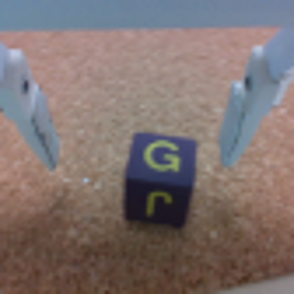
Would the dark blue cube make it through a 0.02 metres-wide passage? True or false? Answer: false
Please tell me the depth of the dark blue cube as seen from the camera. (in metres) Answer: Roughly 0.181 metres from the viewpoint.
